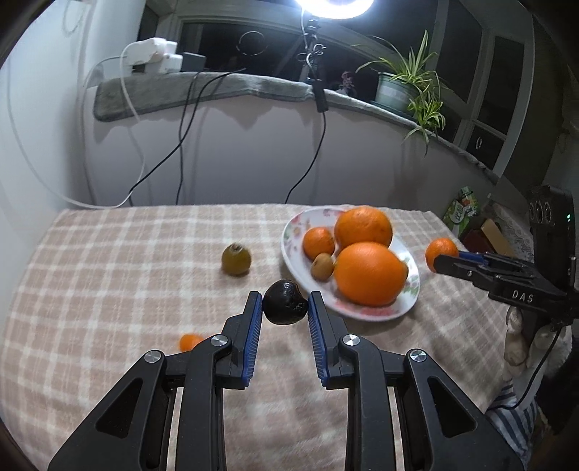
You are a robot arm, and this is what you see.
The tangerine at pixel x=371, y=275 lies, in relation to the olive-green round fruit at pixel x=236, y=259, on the right side of it in the image.
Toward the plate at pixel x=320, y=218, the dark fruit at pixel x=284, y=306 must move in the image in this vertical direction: up.
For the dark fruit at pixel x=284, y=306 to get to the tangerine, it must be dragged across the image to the right.
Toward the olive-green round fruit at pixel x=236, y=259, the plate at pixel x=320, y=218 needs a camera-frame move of 3.8 inches to the left, 1.9 inches down and 3.1 inches back.
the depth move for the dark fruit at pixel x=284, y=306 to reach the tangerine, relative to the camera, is farther
